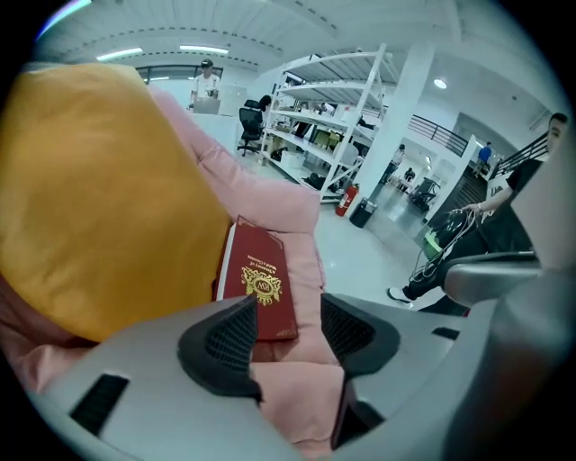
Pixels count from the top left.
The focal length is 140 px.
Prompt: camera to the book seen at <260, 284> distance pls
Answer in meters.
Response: 0.260 metres.

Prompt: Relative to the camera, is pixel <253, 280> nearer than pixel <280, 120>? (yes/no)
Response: Yes.

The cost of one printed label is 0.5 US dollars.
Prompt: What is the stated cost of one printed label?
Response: 0.5 US dollars

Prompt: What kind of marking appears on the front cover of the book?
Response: The cover bears a gold emblem with gold lettering.

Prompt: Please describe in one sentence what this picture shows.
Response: A wide-angle view from a gripper shows a dark red book lying on a pink seat beside a large yellow cushion, with white shelving and several people in a bright indoor space behind.

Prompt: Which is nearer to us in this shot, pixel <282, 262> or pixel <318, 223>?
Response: Pixel <282, 262>.

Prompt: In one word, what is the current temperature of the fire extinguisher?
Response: Unknown

